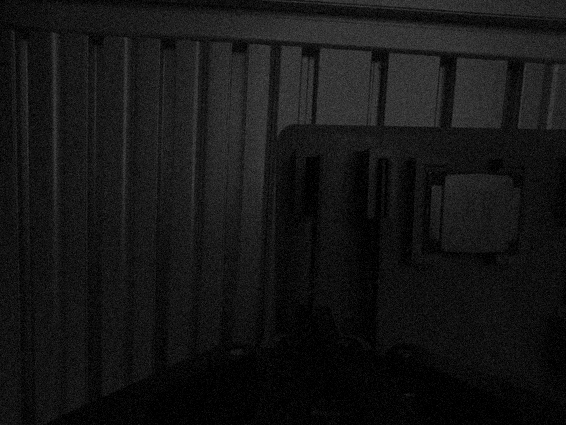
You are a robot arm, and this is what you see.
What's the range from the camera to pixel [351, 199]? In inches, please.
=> 7.7
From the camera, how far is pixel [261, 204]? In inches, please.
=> 8.0
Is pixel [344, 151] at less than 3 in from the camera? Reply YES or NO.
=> NO
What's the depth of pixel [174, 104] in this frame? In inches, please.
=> 7.8
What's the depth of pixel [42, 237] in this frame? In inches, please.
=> 7.9
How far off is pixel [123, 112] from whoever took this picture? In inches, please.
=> 7.7
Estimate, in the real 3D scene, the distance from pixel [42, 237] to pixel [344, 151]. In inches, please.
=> 7.1
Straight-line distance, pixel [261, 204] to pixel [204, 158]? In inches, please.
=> 1.7
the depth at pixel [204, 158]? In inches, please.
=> 7.9
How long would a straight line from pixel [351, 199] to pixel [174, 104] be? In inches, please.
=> 4.5
